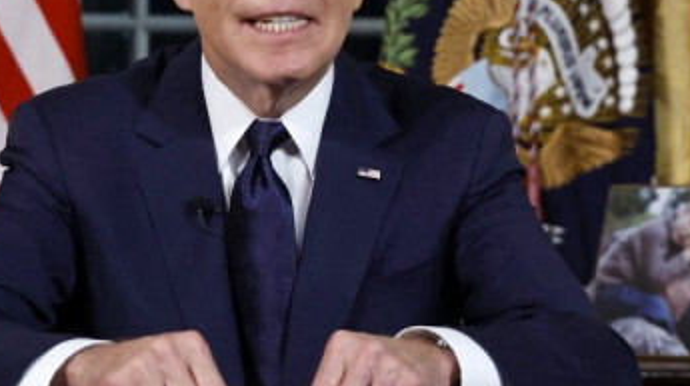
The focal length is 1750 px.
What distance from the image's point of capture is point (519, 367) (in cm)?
181

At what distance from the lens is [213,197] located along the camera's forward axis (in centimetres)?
218

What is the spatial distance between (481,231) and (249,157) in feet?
1.02

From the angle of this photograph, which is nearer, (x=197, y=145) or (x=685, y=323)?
(x=197, y=145)

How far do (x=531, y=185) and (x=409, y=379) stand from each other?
2284 mm

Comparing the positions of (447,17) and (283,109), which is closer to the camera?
(283,109)

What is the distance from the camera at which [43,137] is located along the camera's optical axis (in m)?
2.24

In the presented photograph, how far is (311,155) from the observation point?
2.28 metres

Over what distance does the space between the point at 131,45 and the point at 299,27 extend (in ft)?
7.59

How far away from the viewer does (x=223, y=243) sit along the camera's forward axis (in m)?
2.14

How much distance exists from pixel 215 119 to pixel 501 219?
396 mm

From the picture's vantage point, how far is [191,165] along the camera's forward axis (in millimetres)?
2206

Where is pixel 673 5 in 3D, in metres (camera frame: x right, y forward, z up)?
(0.76, 4.04, 0.43)

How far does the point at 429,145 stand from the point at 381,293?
0.70ft

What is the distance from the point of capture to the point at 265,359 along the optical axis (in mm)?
2119

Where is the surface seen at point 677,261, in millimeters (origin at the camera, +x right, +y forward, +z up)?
(696, 3693, -142)

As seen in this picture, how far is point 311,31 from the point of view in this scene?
2.24 meters

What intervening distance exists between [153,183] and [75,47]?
1950mm

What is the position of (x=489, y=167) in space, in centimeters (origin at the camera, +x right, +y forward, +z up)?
(19, 226, 3)

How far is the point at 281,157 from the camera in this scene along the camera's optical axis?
2.28 m

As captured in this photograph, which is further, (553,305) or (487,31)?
(487,31)
